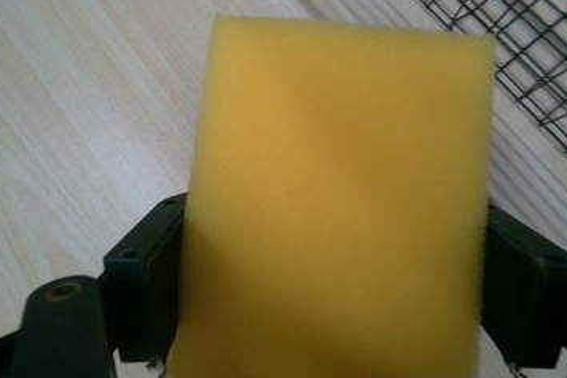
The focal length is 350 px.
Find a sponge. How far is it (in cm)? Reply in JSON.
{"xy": [340, 203], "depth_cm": 6.8}
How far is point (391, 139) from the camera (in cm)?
6.8
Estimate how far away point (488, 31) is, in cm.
14.2
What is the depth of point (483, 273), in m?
0.072
